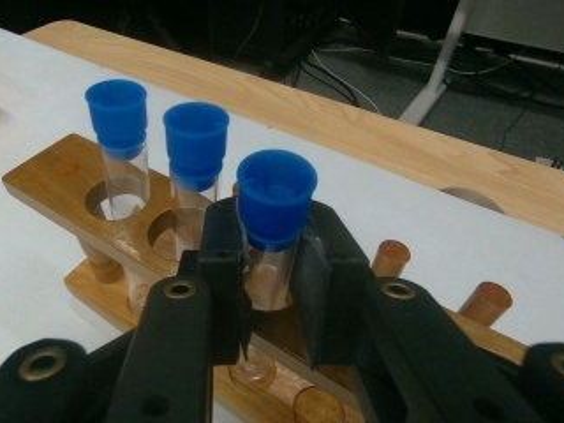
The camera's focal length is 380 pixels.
Prompt: Where the test tube located at (196, 120) currently is, that's where the blue cap located at (277, 177) should go; what's the move in the camera's left/right, up/down and forward/back directions?
Response: 17 mm left, then 17 mm up, then 27 mm forward.

Prompt: Suppose the fingers open to 30 mm. Is the blue cap located at (277, 177) too wide to slip between them?
Response: Nope.

